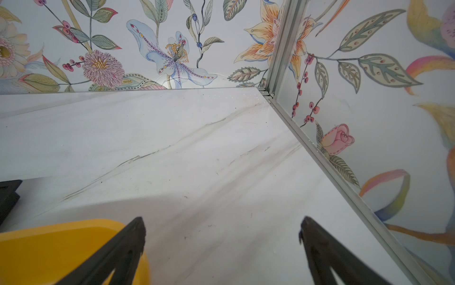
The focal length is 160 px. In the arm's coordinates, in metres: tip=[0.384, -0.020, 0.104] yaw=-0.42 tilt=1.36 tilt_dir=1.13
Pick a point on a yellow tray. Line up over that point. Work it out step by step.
Yellow tray: at (41, 252)
Where the gripper would land: (213, 272)
Gap right in the image ~ -0.131 m
Gap up in the image ~ 0.001 m
Image right, in the arm's axes = (cos(yaw), sin(yaw)) = (cos(-0.42), sin(-0.42)) = (0.913, -0.408)
Image up, in the arm's axes = (-sin(yaw), cos(yaw)) = (0.408, 0.913)
Move = gap right * image right + gap up * image up = -0.131 * (0.913, -0.408) + 0.001 * (0.408, 0.913) = (-0.119, 0.054) m
Target = tip + move = (0.384, -0.020) + (-0.119, 0.054) = (0.265, 0.034) m
Length of the move = sqrt((-0.119)**2 + 0.054**2) = 0.131 m
Lined up before the move (within 0.02 m)? 0.131 >= 0.02, so no
